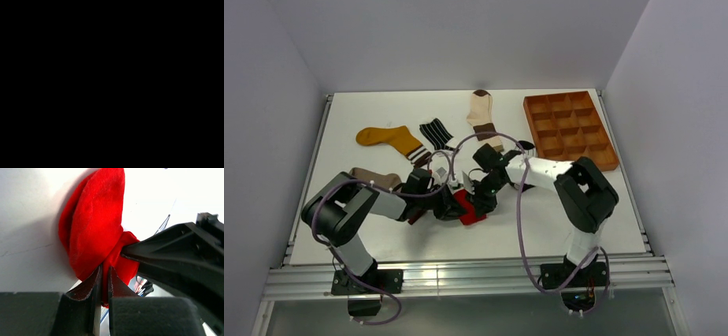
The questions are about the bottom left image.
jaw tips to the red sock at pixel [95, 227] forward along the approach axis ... 0.7 cm.
